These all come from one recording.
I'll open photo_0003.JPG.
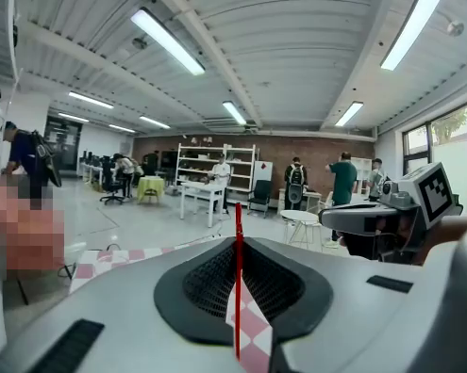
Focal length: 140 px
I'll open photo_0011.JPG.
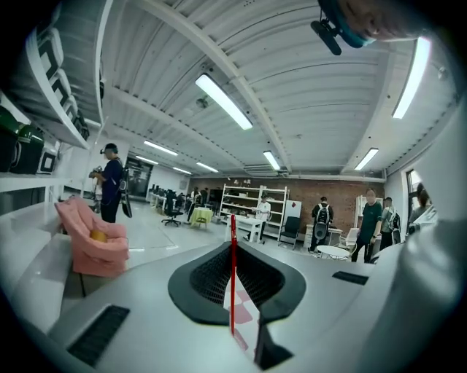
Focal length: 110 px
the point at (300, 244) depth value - 327 cm
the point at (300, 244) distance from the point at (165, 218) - 502 cm
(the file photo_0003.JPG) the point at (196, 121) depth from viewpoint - 433 cm
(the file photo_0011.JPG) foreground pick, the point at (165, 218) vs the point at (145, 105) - the point at (145, 105)
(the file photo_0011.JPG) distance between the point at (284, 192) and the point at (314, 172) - 152 cm
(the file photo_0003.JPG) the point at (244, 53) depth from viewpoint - 152 cm
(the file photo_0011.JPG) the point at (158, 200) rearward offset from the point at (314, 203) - 124 cm
